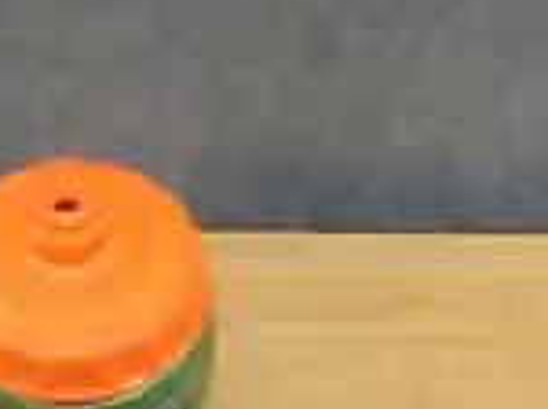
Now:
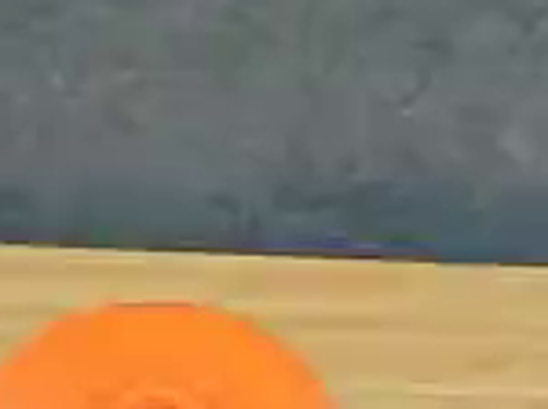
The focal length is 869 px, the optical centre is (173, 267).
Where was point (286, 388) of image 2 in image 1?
[156, 212]
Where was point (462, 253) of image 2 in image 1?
[366, 230]
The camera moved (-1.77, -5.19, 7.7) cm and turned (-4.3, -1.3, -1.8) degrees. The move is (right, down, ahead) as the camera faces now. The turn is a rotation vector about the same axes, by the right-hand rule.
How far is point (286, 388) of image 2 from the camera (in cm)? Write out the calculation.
Match in image 1: (156, 212)
Lens distortion: small
With the camera's turn undone = (156, 212) rotated by (4.3, 1.3, 1.8) degrees = (178, 146)
Disparity in y = 146 - 388 = -242 px
Pixels from centre = 146 - 267 = -121 px
Depth = (focal length * move down - pixels from centre * move ahead) / disparity = (869 * (-5.19) - (-121) * 7.7) / (-242) = (-4510.11 - (-931.7)) / (-242) = -3578.41 / (-242) = 14.8 cm
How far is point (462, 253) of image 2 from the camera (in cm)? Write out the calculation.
Match in image 1: (366, 230)
Lens distortion: small
With the camera's turn undone = (366, 230) rotated by (4.3, 1.3, 1.8) degrees = (390, 170)
Disparity in y = 170 - 253 = -83 px
Pixels from centre = 170 - 267 = -97 px
Depth = (focal length * move down - pixels from centre * move ahead) / disparity = (869 * (-5.19) - (-97) * 7.7) / (-83) = (-4510.11 - (-746.9)) / (-83) = -3763.21 / (-83) = 45.3 cm
